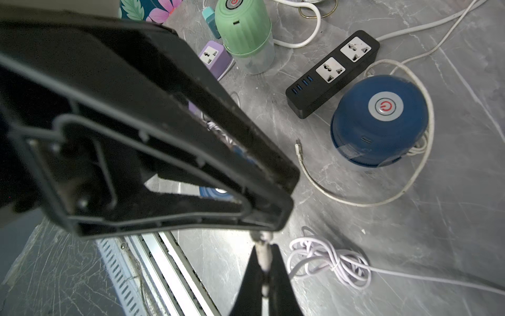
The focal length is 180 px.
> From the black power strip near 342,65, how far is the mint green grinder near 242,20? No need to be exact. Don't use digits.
seventeen centimetres
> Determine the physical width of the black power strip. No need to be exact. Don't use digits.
six centimetres
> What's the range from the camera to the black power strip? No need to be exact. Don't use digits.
twenty-eight centimetres
